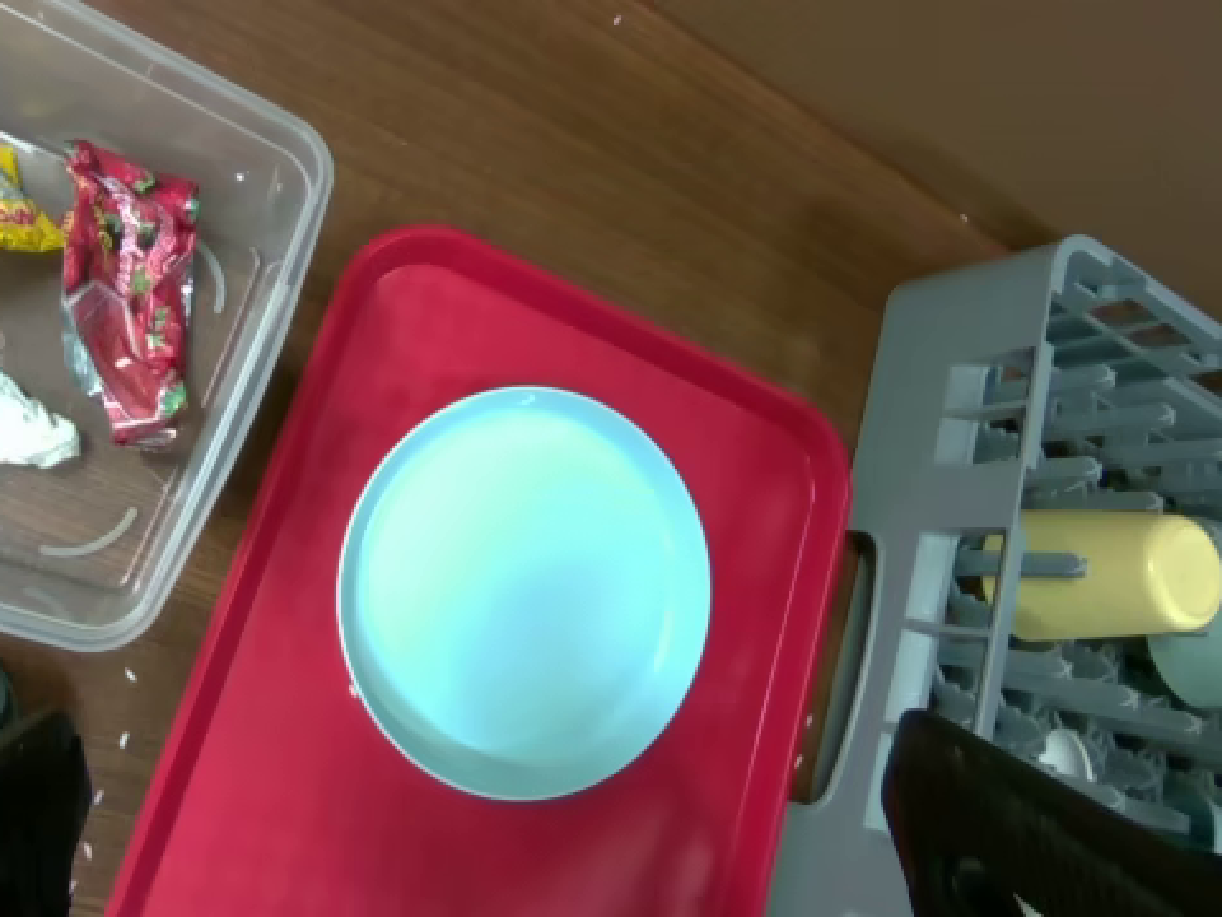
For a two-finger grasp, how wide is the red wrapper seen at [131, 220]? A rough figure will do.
5 cm
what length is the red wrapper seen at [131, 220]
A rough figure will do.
11 cm
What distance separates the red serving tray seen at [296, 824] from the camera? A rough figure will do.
34 cm
